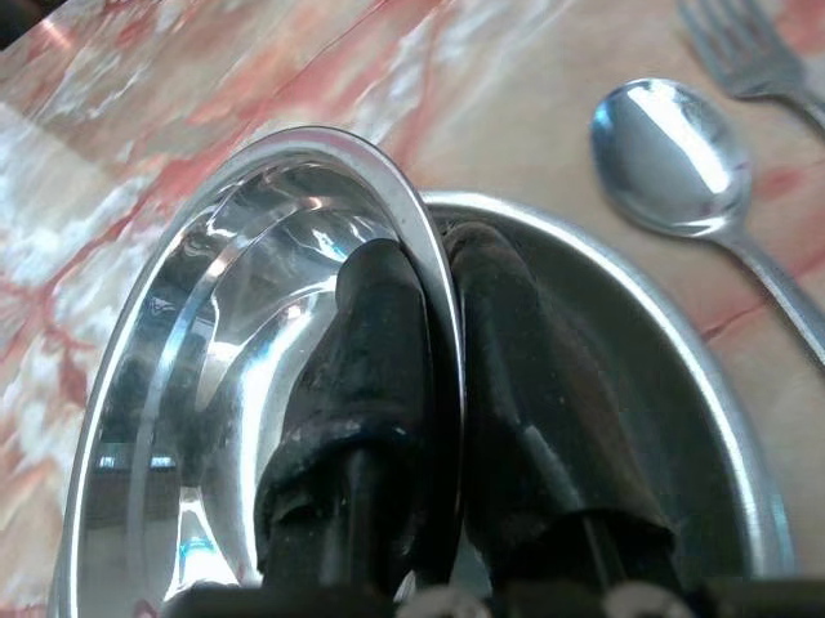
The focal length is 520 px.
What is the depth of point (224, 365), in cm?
16.7
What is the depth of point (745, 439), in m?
0.11
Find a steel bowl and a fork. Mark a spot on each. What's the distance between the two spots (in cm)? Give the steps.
Steel bowl: at (244, 348), depth ≈ 16.5 cm
Fork: at (754, 46), depth ≈ 16.4 cm
Offset across the image ≈ 18.7 cm
Depth offset = 16.5 - 16.4 = 0.1 cm
Distance = sqrt(offset across the image^2 + depth offset^2) = sqrt(18.7^2 + 0.1^2) = 18.7 cm
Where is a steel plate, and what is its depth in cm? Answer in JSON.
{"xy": [670, 374], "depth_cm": 12.2}
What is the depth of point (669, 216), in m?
0.14
